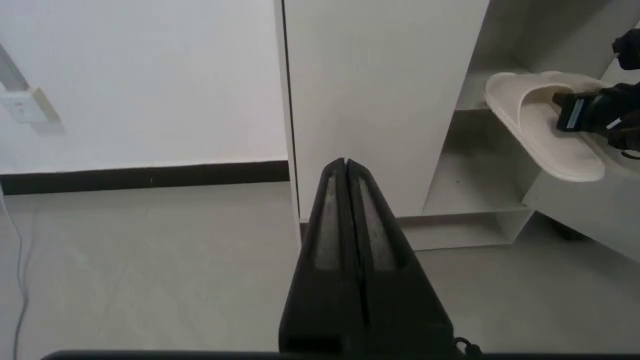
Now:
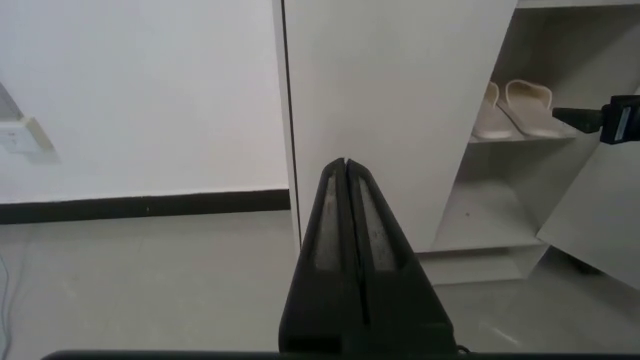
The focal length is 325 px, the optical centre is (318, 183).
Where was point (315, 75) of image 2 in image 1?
[313, 38]
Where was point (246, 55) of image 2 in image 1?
[246, 26]
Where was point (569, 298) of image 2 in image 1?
[551, 261]
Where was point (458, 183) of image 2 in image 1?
[447, 153]
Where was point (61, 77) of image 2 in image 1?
[66, 47]
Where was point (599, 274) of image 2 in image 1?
[584, 239]
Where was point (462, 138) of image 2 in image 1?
[450, 101]
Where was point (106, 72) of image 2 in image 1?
[110, 43]
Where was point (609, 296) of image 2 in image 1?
[588, 259]
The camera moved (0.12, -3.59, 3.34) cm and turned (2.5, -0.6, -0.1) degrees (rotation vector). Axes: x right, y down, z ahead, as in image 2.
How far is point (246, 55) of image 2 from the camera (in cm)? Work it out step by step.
In image 1: (246, 26)
Lens distortion: small
Corrected for the turn = (246, 26) rotated by (-2.5, 0.6, 0.1) degrees = (251, 43)
Disparity in y = 43 - 55 = -12 px
Pixels from centre = 43 - 183 = -140 px
Depth = (focal length · move down - pixels from centre · move ahead) / disparity = (325 · (-3.59) - (-140) · 3.34) / (-12) = (-1166.75 - (-467.6)) / (-12) = -699.15 / (-12) = 58.3 cm
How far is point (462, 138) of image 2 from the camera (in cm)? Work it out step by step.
In image 1: (450, 101)
Lens distortion: small
Corrected for the turn = (450, 101) rotated by (-2.5, 0.6, 0.1) degrees = (453, 116)
Disparity in y = 116 - 138 = -22 px
Pixels from centre = 116 - 183 = -67 px
Depth = (focal length · move down - pixels from centre · move ahead) / disparity = (325 · (-3.59) - (-67) · 3.34) / (-22) = (-1166.75 - (-223.78)) / (-22) = -942.97 / (-22) = 42.9 cm
